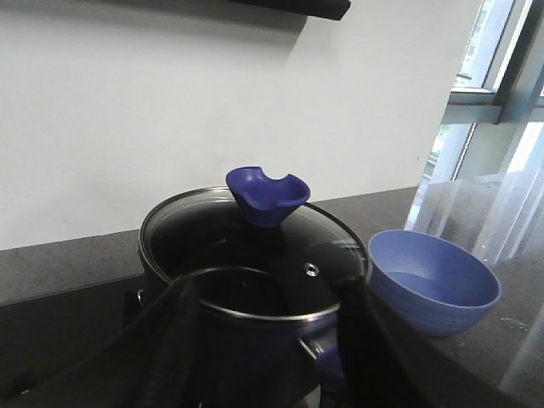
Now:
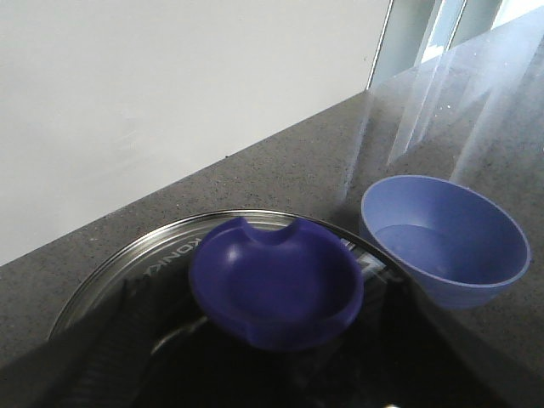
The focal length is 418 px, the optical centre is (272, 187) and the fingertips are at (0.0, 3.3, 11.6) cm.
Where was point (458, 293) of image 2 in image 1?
[432, 309]
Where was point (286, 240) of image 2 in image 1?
[278, 182]
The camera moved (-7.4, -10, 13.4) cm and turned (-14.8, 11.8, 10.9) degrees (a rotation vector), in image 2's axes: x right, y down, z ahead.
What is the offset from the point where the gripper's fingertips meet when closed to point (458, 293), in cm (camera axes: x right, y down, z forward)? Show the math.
Same point in image 1: (432, 309)
Lens distortion: small
Without the rotation = (432, 309) rotated by (14.8, -11.8, -10.9) degrees = (344, 173)
Shift in y = 173 - 293 = -120 px
Pixels from centre = 173 - 187 = -14 px
Depth = (focal length × move down - pixels from centre × move ahead) / shift = (418 × (-10) - (-14) × 13.4) / (-120) = (-4180 - (-187.6)) / (-120) = -3992.4 / (-120) = 33.3 cm
Right of the camera ≈ 14.6 cm
Down from the camera ≈ 8.4 cm
From the fingertips = (right, down, depth) - fingertips = (14.6, 8.4, 33.3) - (0.0, 3.3, 11.6) = (14.6, 5.1, 21.7) cm
Between the fingers? no
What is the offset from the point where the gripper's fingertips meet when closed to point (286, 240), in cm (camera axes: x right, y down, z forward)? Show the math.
Same point in image 1: (278, 182)
Lens distortion: small
Without the rotation = (278, 182) rotated by (14.8, -11.8, -10.9) degrees = (178, 78)
Shift in y = 78 - 240 = -162 px
Pixels from centre = 78 - 187 = -109 px
Depth = (focal length × move down - pixels from centre × move ahead) / shift = (418 × (-10) - (-109) × 13.4) / (-162) = (-4180 - (-1460.6)) / (-162) = -2719.4 / (-162) = 16.8 cm
Right of the camera = (x - centre x) × depth / focal length = (286 - 272) × 16.8 / 418 = 0.6 cm
Down from the camera = (y - centre y) × depth / focal length = (240 - 187) × 16.8 / 418 = 2.1 cm
From the fingertips = (right, down, depth) - fingertips = (0.6, 2.1, 16.8) - (0.0, 3.3, 11.6) = (0.6, -1.2, 5.2) cm
Between the fingers? no
